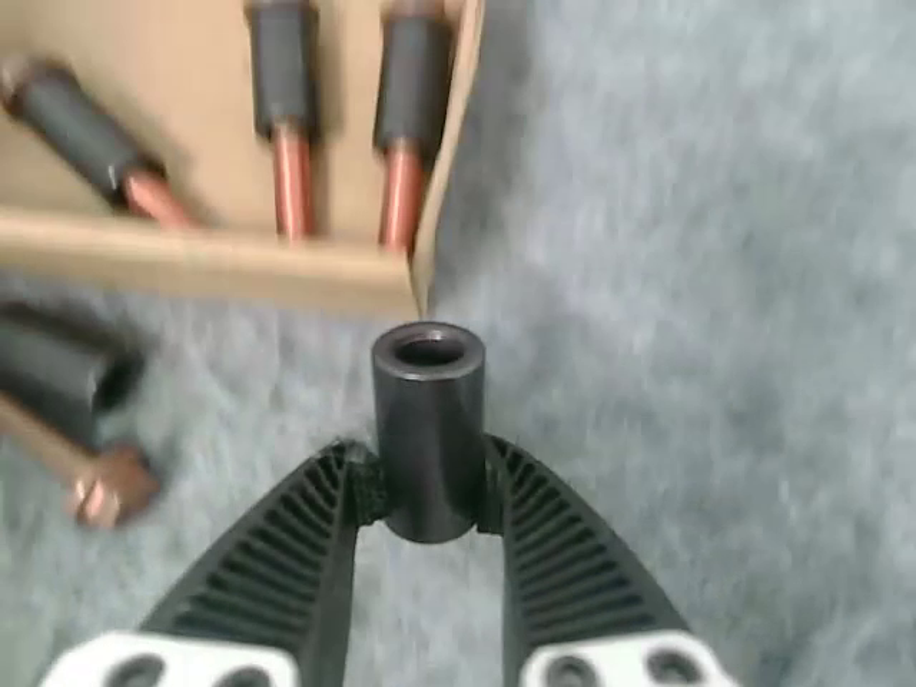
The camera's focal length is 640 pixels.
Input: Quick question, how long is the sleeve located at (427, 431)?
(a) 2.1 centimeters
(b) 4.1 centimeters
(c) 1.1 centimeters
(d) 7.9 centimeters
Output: b
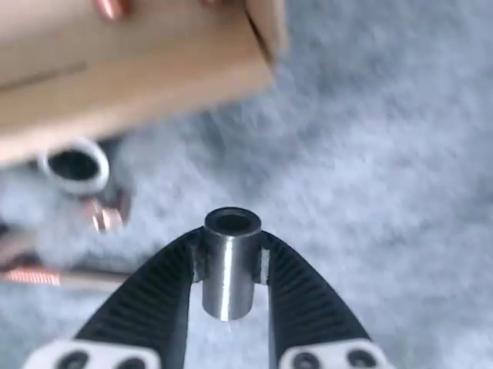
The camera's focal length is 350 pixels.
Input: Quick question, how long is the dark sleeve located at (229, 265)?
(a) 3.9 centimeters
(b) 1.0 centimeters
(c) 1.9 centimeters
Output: a
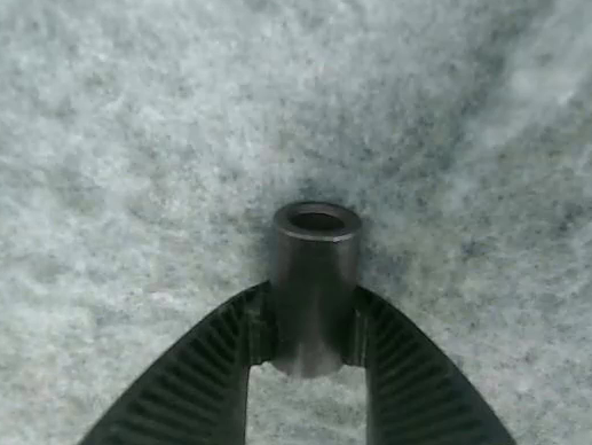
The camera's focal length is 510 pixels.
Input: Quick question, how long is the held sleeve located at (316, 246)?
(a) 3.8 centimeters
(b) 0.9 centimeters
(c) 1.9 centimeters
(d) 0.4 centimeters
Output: a
